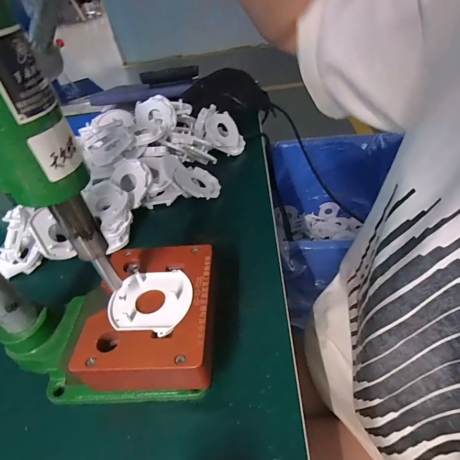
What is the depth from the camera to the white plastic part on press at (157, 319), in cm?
26.6
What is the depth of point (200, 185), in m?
0.462
